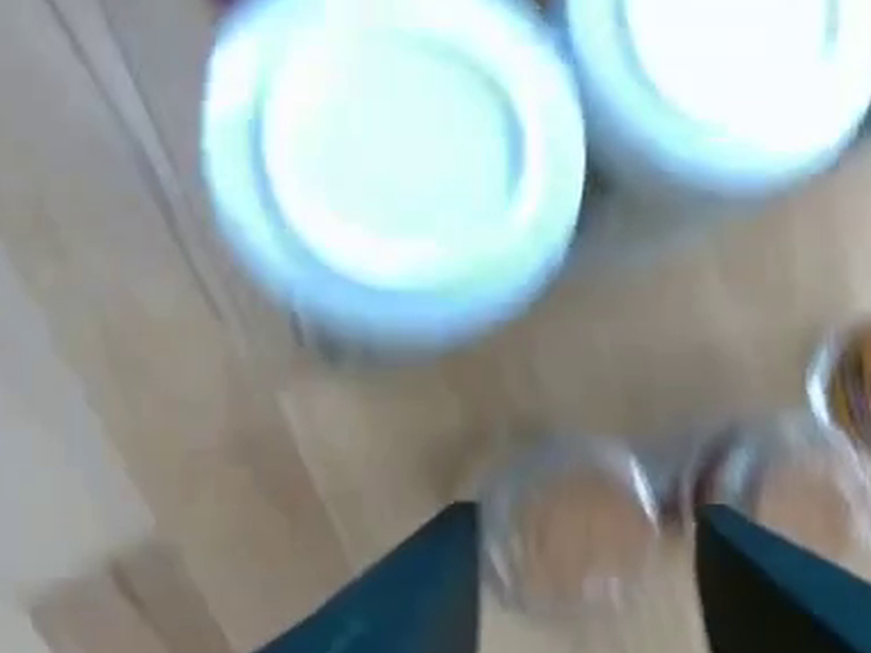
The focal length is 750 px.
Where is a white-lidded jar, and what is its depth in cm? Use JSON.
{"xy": [395, 127], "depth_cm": 8.3}
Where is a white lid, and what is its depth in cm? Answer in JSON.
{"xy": [730, 74], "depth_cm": 9.6}
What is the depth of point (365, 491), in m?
0.19
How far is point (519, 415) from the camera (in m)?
0.20
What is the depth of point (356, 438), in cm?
19.2
